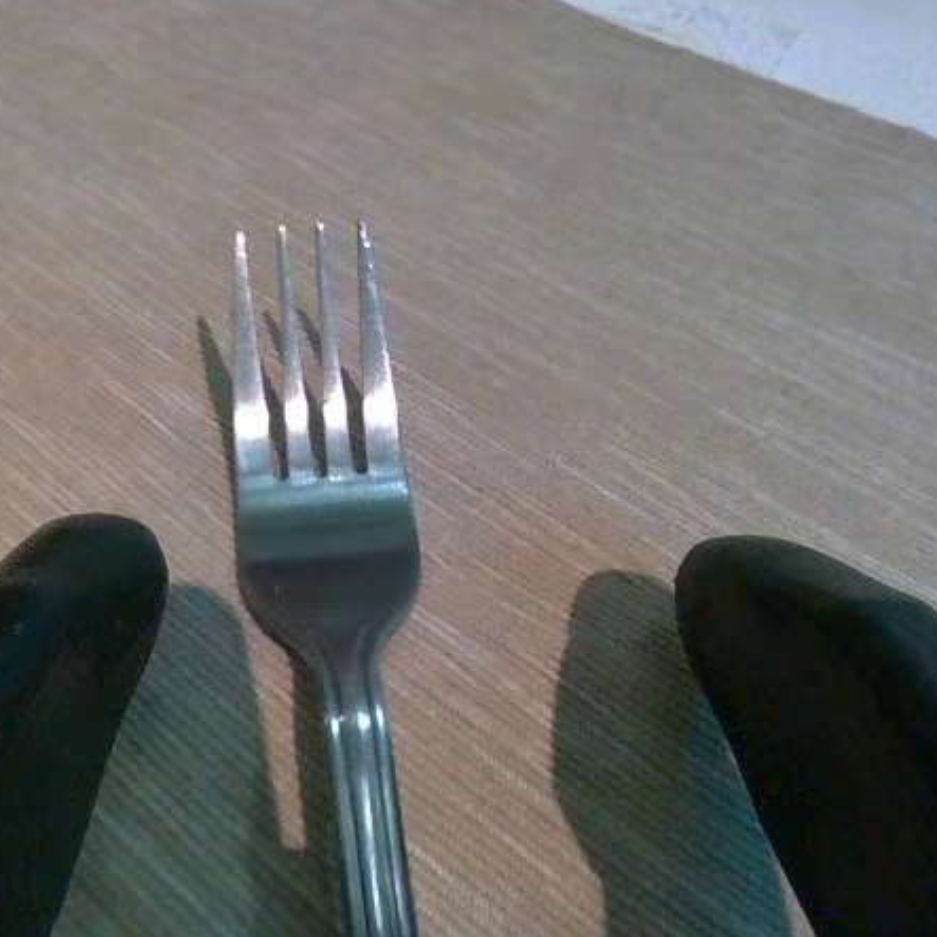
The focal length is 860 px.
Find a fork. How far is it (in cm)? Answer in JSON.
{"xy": [328, 553], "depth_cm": 12.0}
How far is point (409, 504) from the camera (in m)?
0.126
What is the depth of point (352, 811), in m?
0.098
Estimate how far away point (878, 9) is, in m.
0.240
